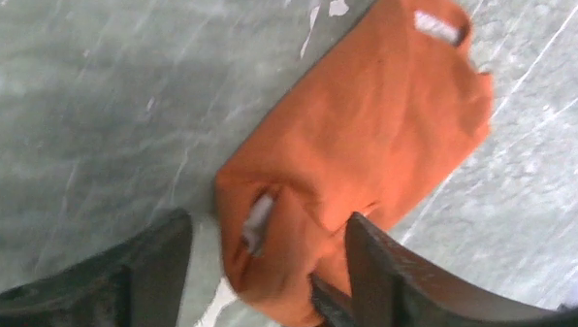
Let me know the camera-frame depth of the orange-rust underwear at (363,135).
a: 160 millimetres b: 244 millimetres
a
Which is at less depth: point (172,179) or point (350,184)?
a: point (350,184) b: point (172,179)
b
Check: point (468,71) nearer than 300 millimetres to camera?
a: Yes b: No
a
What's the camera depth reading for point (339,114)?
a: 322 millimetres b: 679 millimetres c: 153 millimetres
c
